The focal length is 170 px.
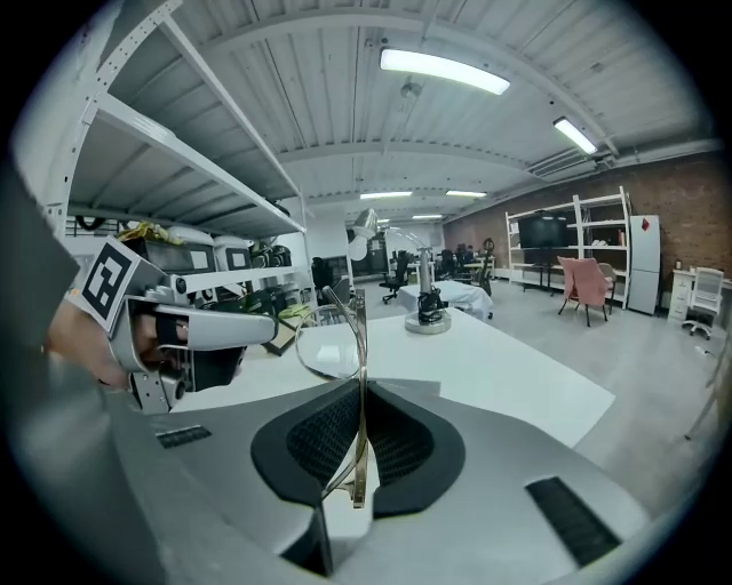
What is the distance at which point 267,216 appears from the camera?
3.576 feet

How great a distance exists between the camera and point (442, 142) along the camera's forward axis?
2.203 metres

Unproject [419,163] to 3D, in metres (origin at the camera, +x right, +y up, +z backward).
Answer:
(1.033, 2.522, -2.881)

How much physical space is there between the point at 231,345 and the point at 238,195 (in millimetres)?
983

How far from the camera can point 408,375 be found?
32.0cm

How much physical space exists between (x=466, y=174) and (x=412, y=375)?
4653mm

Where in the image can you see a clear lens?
[333, 342]

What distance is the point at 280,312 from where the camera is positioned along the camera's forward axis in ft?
4.350

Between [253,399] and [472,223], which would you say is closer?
[253,399]

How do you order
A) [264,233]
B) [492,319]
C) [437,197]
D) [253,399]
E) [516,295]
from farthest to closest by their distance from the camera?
[437,197]
[516,295]
[492,319]
[264,233]
[253,399]

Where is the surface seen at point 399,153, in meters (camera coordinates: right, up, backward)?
(0.524, 2.202, -2.302)

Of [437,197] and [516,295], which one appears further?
[437,197]

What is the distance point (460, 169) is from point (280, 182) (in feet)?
12.188

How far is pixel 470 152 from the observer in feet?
7.633

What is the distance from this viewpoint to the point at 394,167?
9.823 feet

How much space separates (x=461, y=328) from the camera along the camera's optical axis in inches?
18.70

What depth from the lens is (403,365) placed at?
1.176 ft

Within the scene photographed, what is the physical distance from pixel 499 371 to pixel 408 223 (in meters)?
5.192
